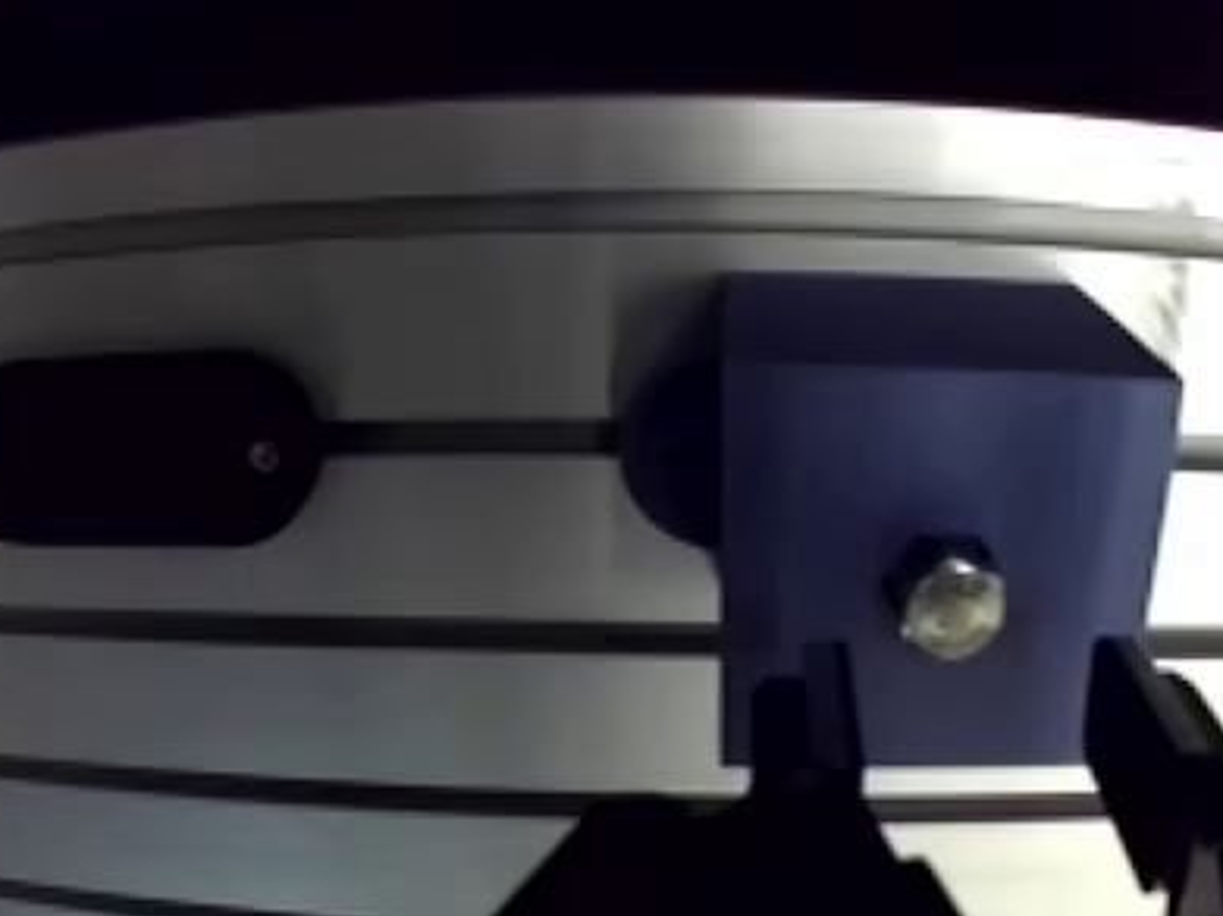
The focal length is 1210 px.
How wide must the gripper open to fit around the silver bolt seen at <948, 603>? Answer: 1.7 centimetres
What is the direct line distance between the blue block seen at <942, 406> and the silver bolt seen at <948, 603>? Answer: 3.1 centimetres
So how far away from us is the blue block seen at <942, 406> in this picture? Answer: 18.5 centimetres
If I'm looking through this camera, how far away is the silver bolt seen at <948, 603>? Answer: 18.9 centimetres
